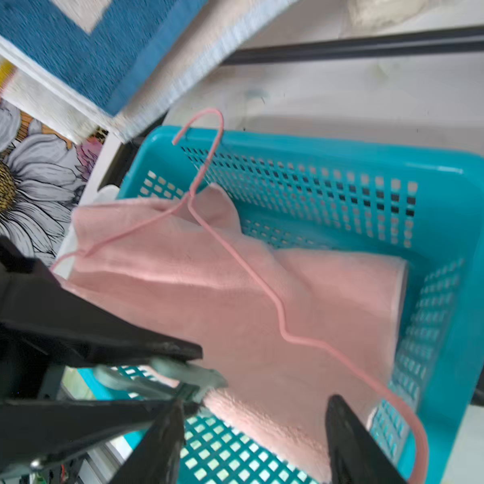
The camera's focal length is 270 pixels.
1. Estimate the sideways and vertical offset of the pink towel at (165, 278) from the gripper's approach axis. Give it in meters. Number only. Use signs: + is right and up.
[-0.093, -0.058]
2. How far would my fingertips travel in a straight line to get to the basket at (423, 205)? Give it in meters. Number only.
0.168
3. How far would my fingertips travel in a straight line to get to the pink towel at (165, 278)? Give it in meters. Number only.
0.207
